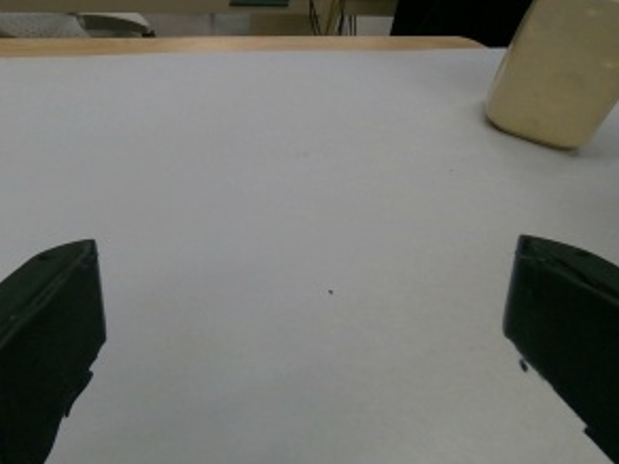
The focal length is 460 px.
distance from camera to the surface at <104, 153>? 26.6 cm
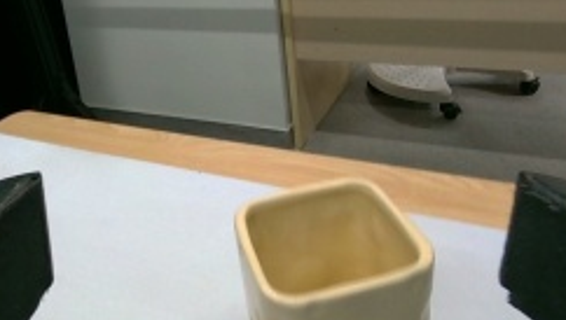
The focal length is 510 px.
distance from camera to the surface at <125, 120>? 197.2 cm
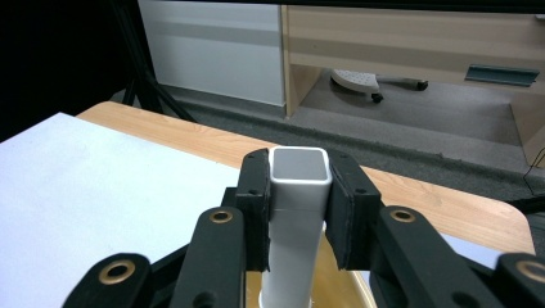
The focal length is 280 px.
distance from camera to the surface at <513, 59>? 101.9 cm
